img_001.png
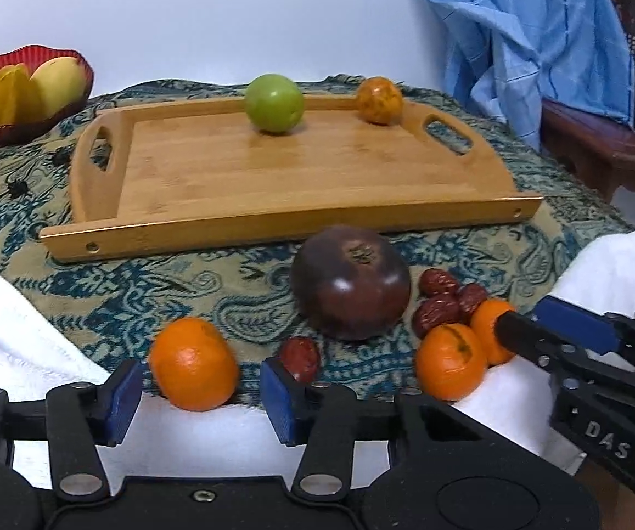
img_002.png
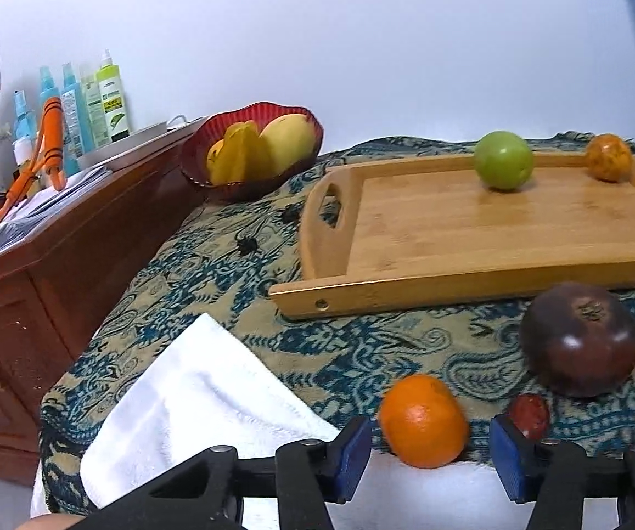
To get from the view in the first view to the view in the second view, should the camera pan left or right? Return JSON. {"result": "left"}
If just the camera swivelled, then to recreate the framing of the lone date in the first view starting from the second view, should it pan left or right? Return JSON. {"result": "right"}
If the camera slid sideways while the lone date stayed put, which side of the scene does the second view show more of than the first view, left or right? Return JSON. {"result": "left"}
